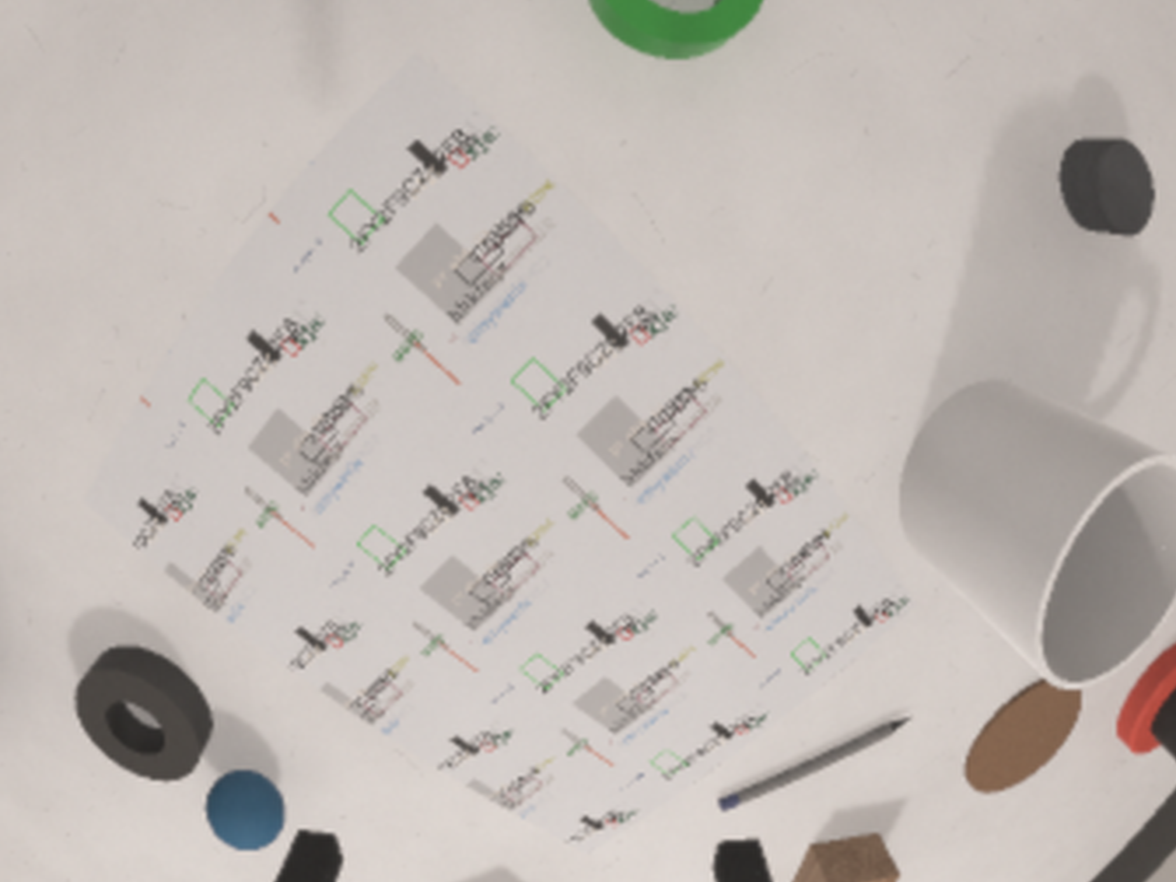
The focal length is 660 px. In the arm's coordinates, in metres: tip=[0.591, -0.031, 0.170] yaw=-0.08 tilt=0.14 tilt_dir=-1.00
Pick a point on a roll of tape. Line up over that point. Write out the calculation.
Roll of tape: pixel (152, 691)
Spot straight below the gripper: (515, 564)
Gap right in the image ≈ -0.160 m
Gap up in the image ≈ -0.045 m
Image right, in the arm's axes = (cos(yaw), sin(yaw)) = (cos(-0.08), sin(-0.08)) = (0.997, -0.080)
Image up, in the arm's axes = (-sin(yaw), cos(yaw)) = (0.080, 0.997)
Move = gap right × image right + gap up × image up = -0.160 × (0.997, -0.080) + (-0.045) × (0.080, 0.997) = (-0.163, -0.032) m
Target = tip + move = (0.591, -0.031) + (-0.163, -0.032) = (0.428, -0.063) m
Length of the move = √((-0.163)² + (-0.032)²) = 0.166 m
Lined up to begin with (within 0.02 m)? 0.166 ≥ 0.02, so no
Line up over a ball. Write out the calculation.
Ball: pixel (246, 810)
Spot straight below the gripper: (515, 564)
Gap right in the image ≈ -0.127 m
Gap up in the image ≈ -0.103 m
Image right, in the arm's axes = (cos(yaw), sin(yaw)) = (cos(-0.08), sin(-0.08)) = (0.997, -0.080)
Image up, in the arm's axes = (-sin(yaw), cos(yaw)) = (0.080, 0.997)
Move = gap right × image right + gap up × image up = -0.127 × (0.997, -0.080) + (-0.103) × (0.080, 0.997) = (-0.135, -0.093) m
Target = tip + move = (0.591, -0.031) + (-0.135, -0.093) = (0.456, -0.124) m
Length of the move = √((-0.135)² + (-0.093)²) = 0.164 m
Lined up to begin with (within 0.02 m)? 0.164 ≥ 0.02, so no
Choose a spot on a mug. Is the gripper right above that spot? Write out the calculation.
Mug: pixel (1023, 509)
Spot straight below the gripper: (515, 564)
Gap right in the image ≈ 0.159 m
Gap up in the image ≈ 0.047 m
Image right, in the arm's axes = (cos(yaw), sin(yaw)) = (cos(-0.08), sin(-0.08)) = (0.997, -0.080)
Image up, in the arm's axes = (-sin(yaw), cos(yaw)) = (0.080, 0.997)
Move = gap right × image right + gap up × image up = 0.159 × (0.997, -0.080) + 0.047 × (0.080, 0.997) = (0.162, 0.034) m
Target = tip + move = (0.591, -0.031) + (0.162, 0.034) = (0.753, 0.003) m
Length of the move = √(0.162² + 0.034²) = 0.166 m
Lined up (within 0.02 m)? 0.166 ≥ 0.02, so no
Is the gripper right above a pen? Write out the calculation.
Pen: pixel (810, 764)
Spot straight below the gripper: (515, 564)
Gap right in the image ≈ 0.140 m
Gap up in the image ≈ -0.119 m
Image right, in the arm's axes = (cos(yaw), sin(yaw)) = (cos(-0.08), sin(-0.08)) = (0.997, -0.080)
Image up, in the arm's axes = (-sin(yaw), cos(yaw)) = (0.080, 0.997)
Move = gap right × image right + gap up × image up = 0.140 × (0.997, -0.080) + (-0.119) × (0.080, 0.997) = (0.130, -0.130) m
Target = tip + move = (0.591, -0.031) + (0.130, -0.130) = (0.721, -0.161) m
Length of the move = √(0.130² + (-0.130)²) = 0.184 m
Lined up (within 0.02 m)? 0.184 ≥ 0.02, so no
